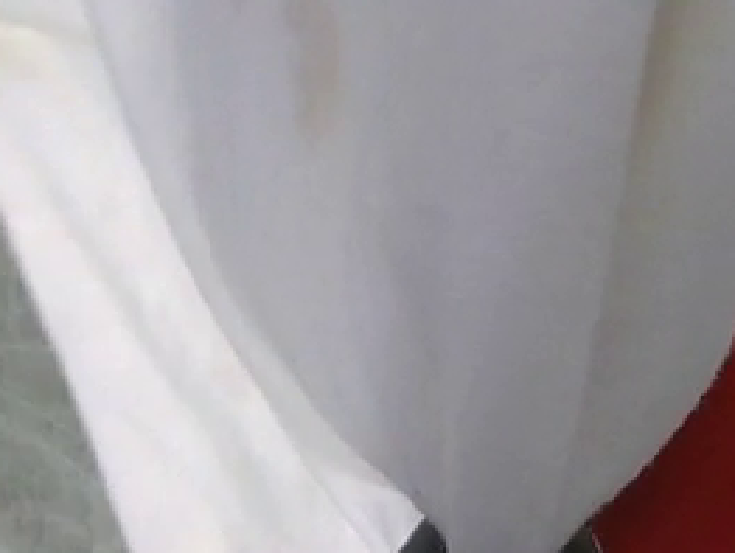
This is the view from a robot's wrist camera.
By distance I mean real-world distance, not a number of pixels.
**Quick check: how far is the point at (x=475, y=481) from the point at (x=71, y=551)?**
0.245 meters

**Who's farther from the camera here, the point at (x=71, y=551) or the point at (x=29, y=60)?**
The point at (x=71, y=551)

**At what distance from the camera does the point at (x=475, y=481) appear?**
0.131 meters

**How far is the point at (x=9, y=318) from the point at (x=12, y=343)?**
0.007 meters

**How far into the scene is the point at (x=9, y=318), counting from the camera?**
0.332 meters

**how far away is the point at (x=12, y=343) from the camera in this shot**
0.333 meters

**I'd like the distance from the camera to the point at (x=71, y=498).**
0.341 meters

